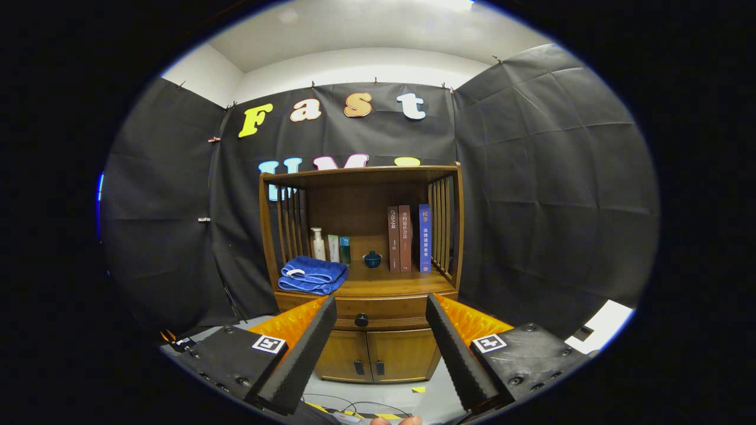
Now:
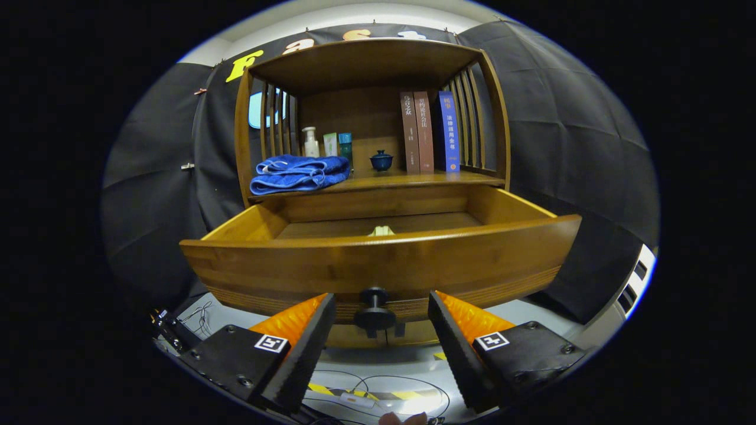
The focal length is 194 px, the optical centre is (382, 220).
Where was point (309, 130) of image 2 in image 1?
[317, 231]
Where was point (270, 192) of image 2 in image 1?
[293, 289]
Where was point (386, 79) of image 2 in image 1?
[379, 183]
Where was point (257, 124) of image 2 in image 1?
[270, 195]
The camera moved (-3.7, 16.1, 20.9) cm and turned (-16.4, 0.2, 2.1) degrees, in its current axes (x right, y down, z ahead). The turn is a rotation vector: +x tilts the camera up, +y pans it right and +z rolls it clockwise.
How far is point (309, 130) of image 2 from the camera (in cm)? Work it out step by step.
Same point in image 1: (317, 231)
Lens distortion: too large to triangulate
Depth by eye ≈ 49.5 cm
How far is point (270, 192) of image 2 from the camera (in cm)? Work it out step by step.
Same point in image 1: (293, 289)
Lens distortion: too large to triangulate
Depth by eye ≈ 33.4 cm
